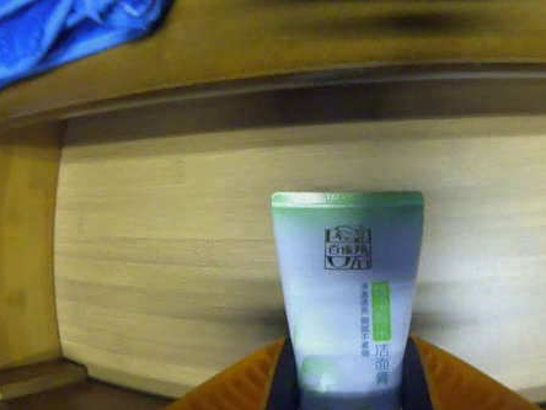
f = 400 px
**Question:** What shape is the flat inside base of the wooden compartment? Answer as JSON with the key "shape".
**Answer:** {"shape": "rectangular"}

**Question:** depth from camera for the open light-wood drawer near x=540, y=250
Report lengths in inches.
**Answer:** 7.3 inches.

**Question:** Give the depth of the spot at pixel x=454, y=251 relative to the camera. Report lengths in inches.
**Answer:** 7.9 inches.

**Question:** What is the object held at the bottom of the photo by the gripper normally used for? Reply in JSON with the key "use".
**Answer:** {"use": "cleansing the face"}

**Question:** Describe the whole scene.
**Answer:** A gripper with orange and dark parts holds a pale tube with a green end and Chinese writing on it. Behind the tube is an open, light wooden drawer or compartment that looks otherwise empty. Some bright blue material lies on the wooden surface at the top left.

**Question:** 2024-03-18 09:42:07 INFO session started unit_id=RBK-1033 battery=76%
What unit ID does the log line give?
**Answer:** RBK-1033

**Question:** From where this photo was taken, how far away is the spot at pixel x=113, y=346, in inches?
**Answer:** 10.4 inches.

